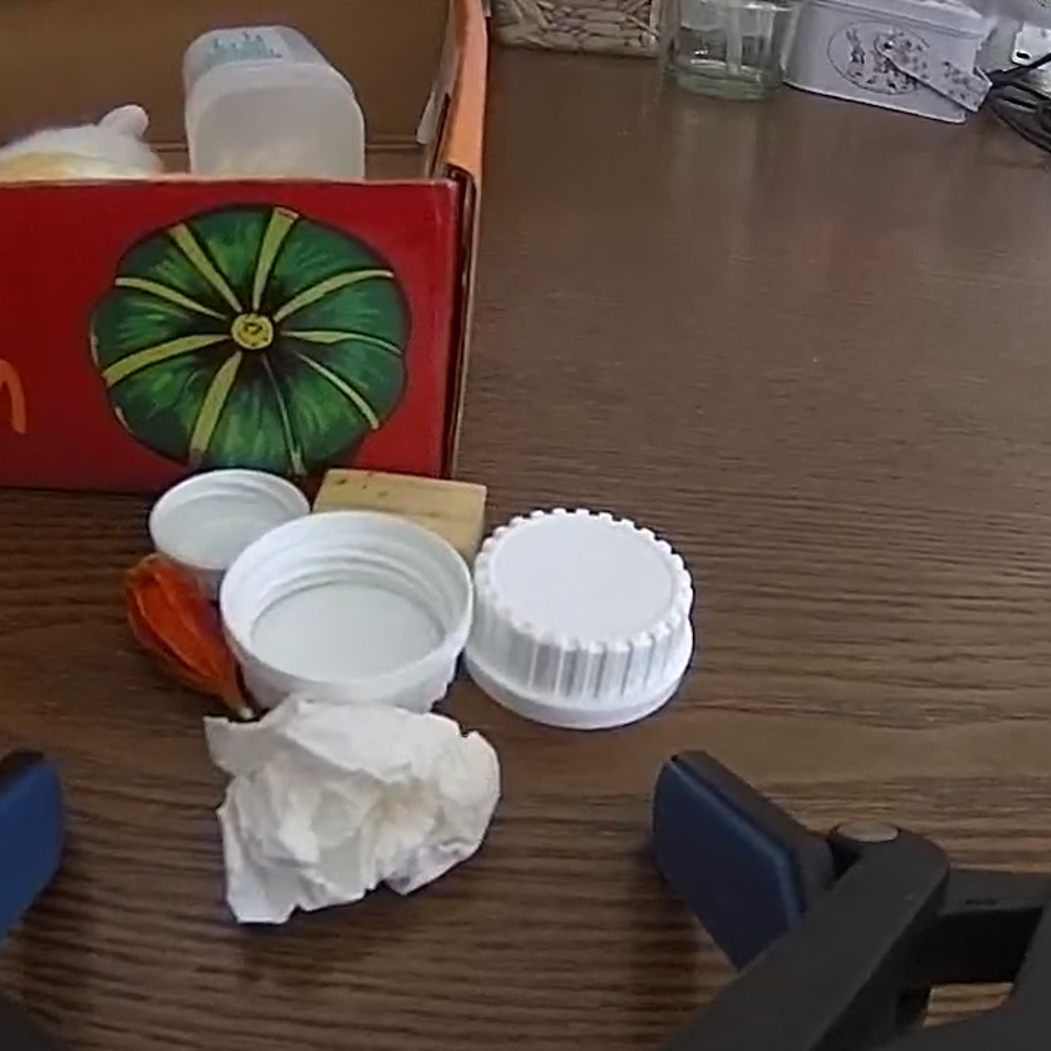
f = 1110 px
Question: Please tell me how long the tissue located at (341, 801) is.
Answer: 1.5 inches

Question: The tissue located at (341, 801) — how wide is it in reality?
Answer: 1.0 inches

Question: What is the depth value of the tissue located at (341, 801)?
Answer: 5.6 inches

